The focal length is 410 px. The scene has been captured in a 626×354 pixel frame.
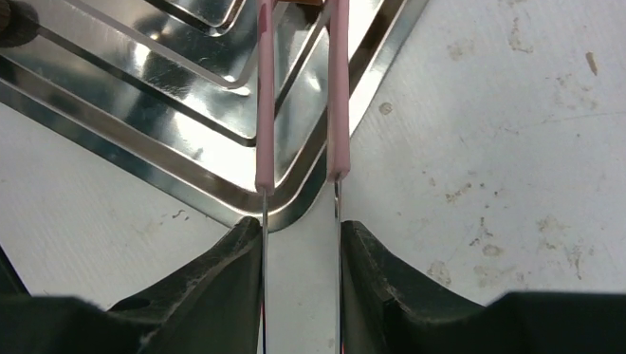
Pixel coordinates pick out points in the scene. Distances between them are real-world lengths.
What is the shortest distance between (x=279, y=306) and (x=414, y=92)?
0.143 m

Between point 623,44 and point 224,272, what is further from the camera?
point 623,44

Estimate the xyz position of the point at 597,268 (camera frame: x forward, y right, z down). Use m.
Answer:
(0.231, 0.160, 0.051)

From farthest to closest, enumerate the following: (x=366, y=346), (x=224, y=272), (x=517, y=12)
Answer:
(x=517, y=12)
(x=224, y=272)
(x=366, y=346)

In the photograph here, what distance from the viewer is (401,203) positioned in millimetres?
230

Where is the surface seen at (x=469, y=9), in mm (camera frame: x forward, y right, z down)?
(214, 81, -88)

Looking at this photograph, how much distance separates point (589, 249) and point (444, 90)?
0.121m

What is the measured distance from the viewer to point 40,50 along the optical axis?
0.225 meters

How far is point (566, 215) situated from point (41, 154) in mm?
299

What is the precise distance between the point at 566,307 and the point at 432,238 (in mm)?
205

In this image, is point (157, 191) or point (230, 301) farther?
point (157, 191)

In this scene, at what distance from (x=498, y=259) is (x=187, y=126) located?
0.190 meters

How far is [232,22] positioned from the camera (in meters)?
0.220

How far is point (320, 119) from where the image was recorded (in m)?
0.224

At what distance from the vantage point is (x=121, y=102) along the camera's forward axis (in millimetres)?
227

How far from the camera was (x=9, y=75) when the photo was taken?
0.733 feet

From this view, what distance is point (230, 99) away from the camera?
0.225 meters

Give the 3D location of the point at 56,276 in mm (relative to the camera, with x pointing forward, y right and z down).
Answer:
(244, -154, 60)

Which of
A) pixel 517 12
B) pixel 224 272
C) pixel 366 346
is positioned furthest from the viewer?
pixel 517 12

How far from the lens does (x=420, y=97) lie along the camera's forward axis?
22.2cm

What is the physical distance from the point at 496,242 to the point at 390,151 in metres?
0.079

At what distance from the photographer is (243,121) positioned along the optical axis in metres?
0.227

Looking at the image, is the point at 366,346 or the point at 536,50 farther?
the point at 536,50
